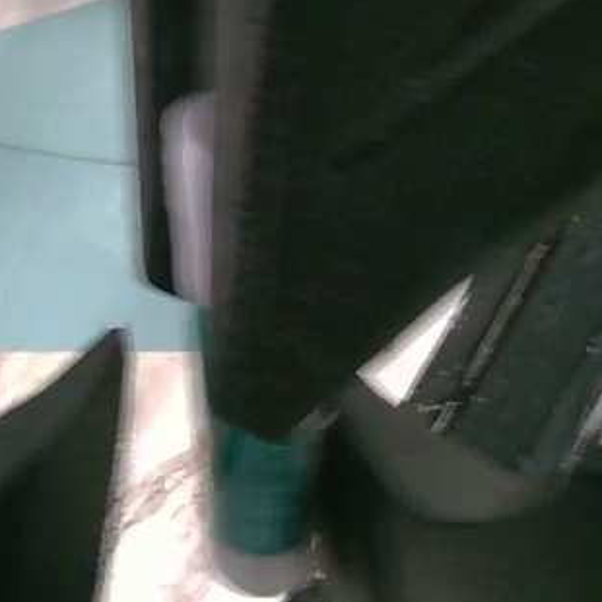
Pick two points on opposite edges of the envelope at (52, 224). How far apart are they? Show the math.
Physical size ≈ 14.8 cm
Endpoints: (46, 18), (56, 350)
Size in pixels = √((56 − 46)² + (350 − 18)²) = 332 px
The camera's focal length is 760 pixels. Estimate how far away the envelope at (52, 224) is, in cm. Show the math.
Depth = focal length × physical size / size in pixels = 760 × 14.8 / 332 = 33.9 cm
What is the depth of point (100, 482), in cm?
11.3
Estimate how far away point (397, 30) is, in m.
0.061
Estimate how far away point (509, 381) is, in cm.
38.2
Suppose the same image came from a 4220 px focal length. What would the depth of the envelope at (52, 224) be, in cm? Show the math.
Depth = focal length × physical size / size in pixels = 4220 × 14.8 / 332 = 188.1 cm
